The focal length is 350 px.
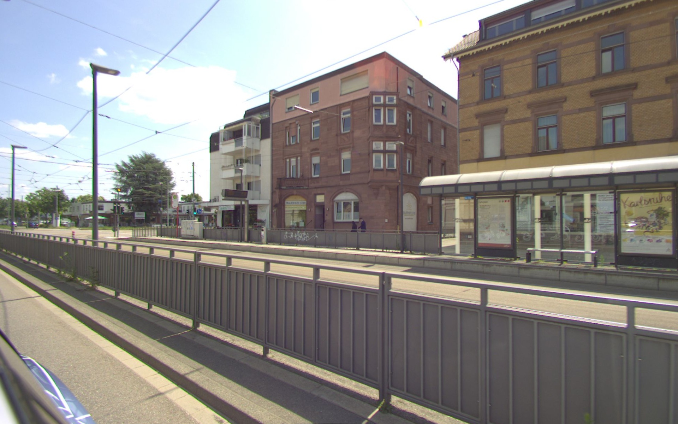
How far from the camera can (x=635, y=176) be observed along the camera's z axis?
8.86 meters

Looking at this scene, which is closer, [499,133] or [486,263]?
[486,263]

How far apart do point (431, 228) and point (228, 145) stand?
2305 centimetres

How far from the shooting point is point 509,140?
70.7ft

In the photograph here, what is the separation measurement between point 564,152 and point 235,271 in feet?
60.9

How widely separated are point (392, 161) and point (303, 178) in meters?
9.36

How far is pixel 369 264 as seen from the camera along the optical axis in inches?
534

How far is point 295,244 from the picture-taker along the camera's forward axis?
19679 mm

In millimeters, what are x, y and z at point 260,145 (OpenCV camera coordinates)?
(-7962, -6850, 38005)

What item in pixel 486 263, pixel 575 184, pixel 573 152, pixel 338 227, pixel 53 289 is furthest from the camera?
pixel 338 227

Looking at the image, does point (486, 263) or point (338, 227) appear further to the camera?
point (338, 227)

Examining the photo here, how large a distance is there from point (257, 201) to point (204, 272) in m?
25.9

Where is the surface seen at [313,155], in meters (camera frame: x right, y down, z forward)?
(-1.91, -4.98, 32.67)

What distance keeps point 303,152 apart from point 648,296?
2850 cm

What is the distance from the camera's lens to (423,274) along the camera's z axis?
11.4 metres

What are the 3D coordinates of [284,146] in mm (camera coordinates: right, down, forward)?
(-4906, -6321, 35342)

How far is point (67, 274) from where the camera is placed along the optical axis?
8.10 metres

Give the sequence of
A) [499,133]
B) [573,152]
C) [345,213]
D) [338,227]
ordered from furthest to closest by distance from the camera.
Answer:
[345,213], [338,227], [499,133], [573,152]

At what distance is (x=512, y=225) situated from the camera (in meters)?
12.3

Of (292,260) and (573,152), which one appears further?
(573,152)

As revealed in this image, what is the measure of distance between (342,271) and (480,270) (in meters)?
4.47

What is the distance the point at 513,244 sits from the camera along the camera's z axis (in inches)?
481

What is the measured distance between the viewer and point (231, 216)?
4098cm
